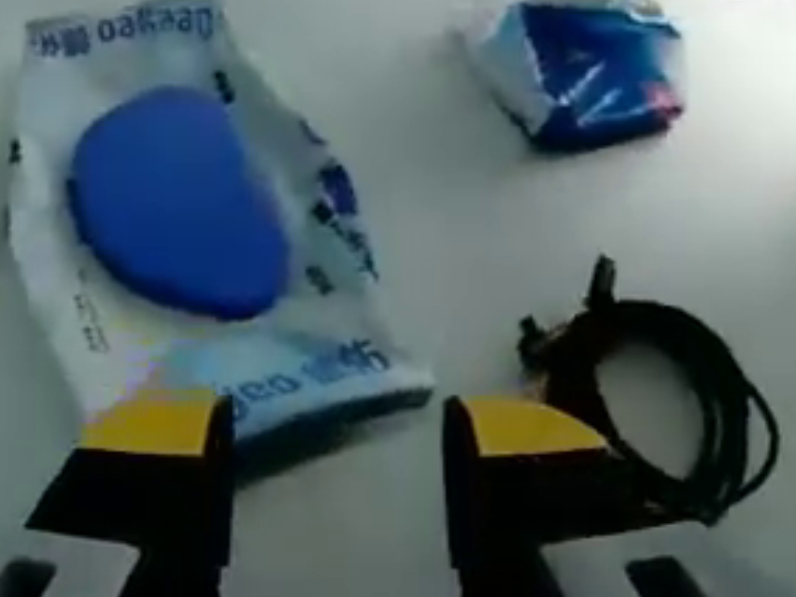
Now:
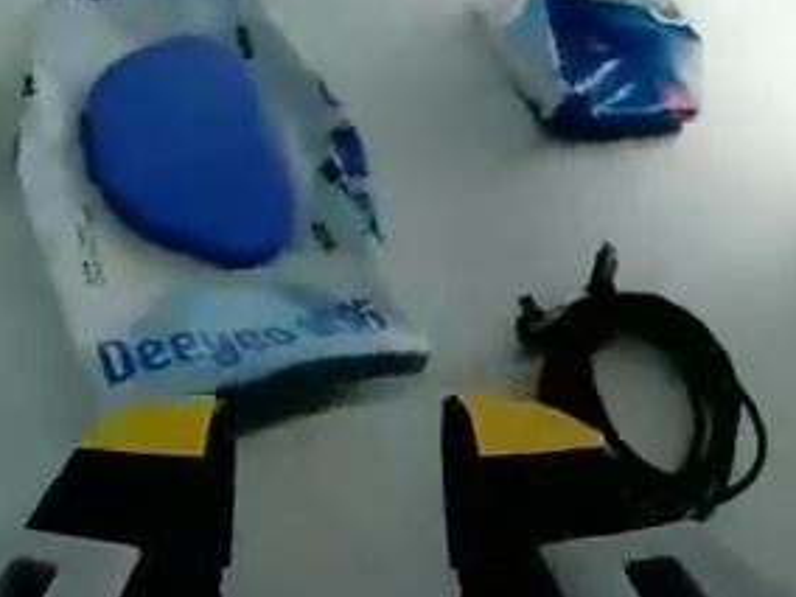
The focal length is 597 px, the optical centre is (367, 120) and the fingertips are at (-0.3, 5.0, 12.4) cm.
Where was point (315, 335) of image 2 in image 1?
[319, 383]
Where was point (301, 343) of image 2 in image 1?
[306, 391]
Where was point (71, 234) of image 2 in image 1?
[69, 301]
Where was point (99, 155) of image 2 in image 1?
[88, 216]
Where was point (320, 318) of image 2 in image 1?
[324, 364]
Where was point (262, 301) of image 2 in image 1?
[264, 351]
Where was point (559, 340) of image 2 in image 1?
[561, 358]
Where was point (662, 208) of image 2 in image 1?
[654, 209]
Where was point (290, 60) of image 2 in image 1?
[268, 101]
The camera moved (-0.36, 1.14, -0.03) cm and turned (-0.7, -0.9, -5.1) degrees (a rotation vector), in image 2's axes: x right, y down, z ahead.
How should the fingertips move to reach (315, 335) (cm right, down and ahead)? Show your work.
Match in image 1: (319, 383)
Lens distortion: too large to triangulate
Depth ≈ 17.2 cm
Right of the camera ≈ -1.6 cm
Down from the camera ≈ 6.5 cm
From the fingertips = (right, down, depth) - fingertips = (-1.6, 6.5, 17.2) - (-0.3, 5.0, 12.4) = (-1.3, 1.5, 4.8) cm
Between the fingers? no
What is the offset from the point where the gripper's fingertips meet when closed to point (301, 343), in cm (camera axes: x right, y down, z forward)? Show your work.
Match in image 1: (306, 391)
Lens distortion: too large to triangulate
Depth ≈ 16.8 cm
Right of the camera ≈ -2.0 cm
Down from the camera ≈ 6.6 cm
From the fingertips = (right, down, depth) - fingertips = (-2.0, 6.6, 16.8) - (-0.3, 5.0, 12.4) = (-1.7, 1.6, 4.4) cm
Between the fingers? no
